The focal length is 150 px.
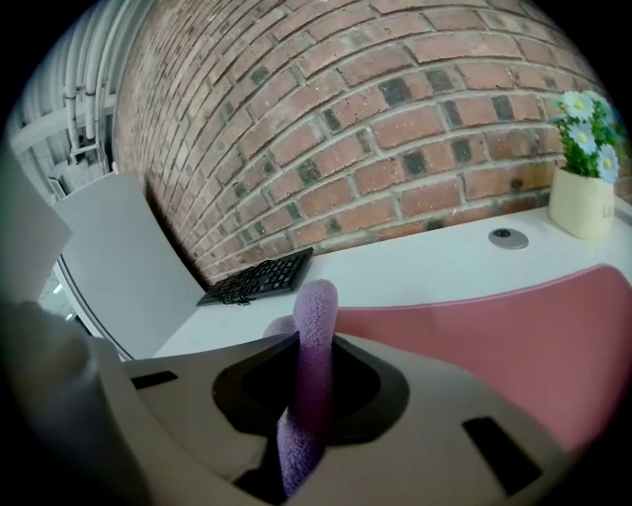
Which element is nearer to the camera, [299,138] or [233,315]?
[299,138]

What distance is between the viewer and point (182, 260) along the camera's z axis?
2.621 feet

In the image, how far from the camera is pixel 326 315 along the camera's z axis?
98 mm

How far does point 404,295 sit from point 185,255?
3.444ft

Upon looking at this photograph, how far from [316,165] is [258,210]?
0.186m

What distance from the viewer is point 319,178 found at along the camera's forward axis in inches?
10.20

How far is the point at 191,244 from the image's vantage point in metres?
0.613

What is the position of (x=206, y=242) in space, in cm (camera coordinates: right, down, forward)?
(-44.7, -6.2, 53.4)

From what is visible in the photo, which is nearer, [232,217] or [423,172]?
[423,172]

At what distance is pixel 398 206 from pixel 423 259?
0.364 feet

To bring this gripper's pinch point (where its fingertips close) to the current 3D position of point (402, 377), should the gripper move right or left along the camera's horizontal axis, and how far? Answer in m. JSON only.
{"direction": "right", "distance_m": 0.044}

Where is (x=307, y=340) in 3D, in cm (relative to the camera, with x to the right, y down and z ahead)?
(-0.5, 5.5, 9.2)

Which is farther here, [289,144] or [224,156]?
[224,156]

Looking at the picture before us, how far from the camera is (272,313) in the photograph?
229mm

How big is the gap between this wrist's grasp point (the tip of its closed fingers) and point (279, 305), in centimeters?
14.5

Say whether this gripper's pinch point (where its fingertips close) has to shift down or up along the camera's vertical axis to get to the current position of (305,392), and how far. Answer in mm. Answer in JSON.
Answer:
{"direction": "down", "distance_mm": 36}

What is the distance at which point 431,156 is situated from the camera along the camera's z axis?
0.563ft

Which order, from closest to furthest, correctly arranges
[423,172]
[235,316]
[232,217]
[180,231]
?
[423,172] → [235,316] → [232,217] → [180,231]

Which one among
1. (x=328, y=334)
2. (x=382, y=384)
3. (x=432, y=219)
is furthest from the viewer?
(x=432, y=219)

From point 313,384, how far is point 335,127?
1.057 ft

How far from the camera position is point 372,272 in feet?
0.673

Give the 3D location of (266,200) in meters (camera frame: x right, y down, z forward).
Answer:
(-0.116, -0.135, 0.327)

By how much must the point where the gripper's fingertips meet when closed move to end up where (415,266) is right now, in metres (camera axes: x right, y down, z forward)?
(0.136, -0.042, 0.067)

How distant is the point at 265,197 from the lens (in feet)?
1.060

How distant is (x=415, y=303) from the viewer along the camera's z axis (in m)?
0.130

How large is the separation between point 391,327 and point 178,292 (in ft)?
2.830

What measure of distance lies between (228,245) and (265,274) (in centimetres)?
27.0
